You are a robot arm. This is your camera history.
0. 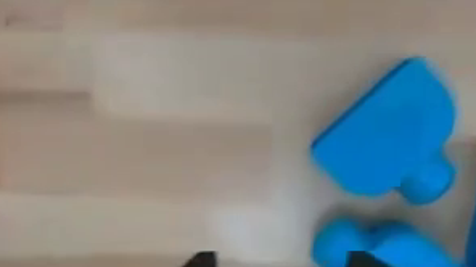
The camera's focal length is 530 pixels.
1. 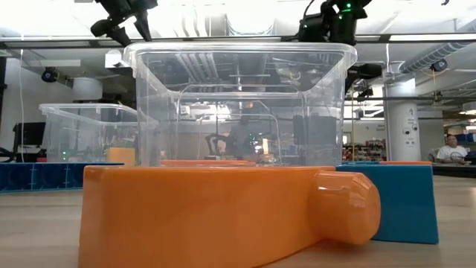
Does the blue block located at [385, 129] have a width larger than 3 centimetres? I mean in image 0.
Yep.
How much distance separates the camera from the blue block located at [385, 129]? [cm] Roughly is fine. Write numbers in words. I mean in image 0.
Twenty-three centimetres.
